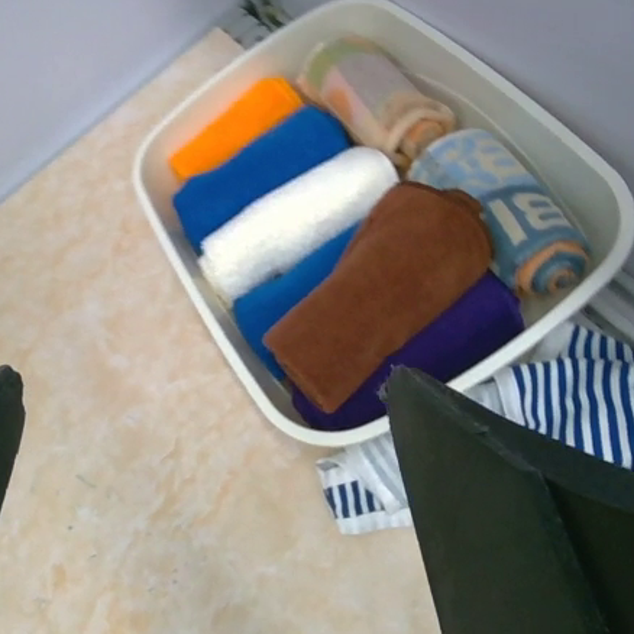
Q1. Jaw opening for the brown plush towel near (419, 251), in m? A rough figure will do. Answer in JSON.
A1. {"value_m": 0.07}

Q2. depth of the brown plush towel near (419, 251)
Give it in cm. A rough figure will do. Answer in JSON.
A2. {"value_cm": 39}

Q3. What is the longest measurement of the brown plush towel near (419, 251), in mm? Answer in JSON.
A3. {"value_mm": 163}

